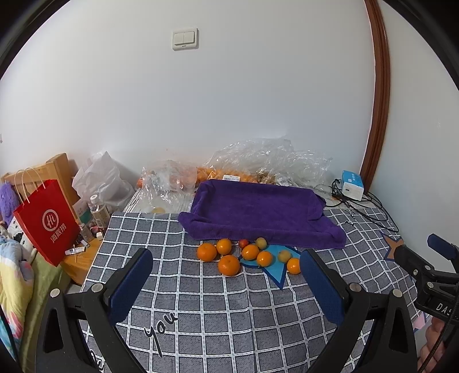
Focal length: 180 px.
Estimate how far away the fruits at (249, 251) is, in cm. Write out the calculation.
Actual size ≈ 3.6 cm
Endpoints: (245, 260), (254, 244)
Size in pixels = √((254 - 245)² + (260 - 244)²) = 18 px
Depth = focal length × actual size / size in pixels = 180 × 3.6 / 18 = 36.0 cm
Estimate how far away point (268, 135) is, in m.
0.60
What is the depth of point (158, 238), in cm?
38.3
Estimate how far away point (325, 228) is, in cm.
38.3
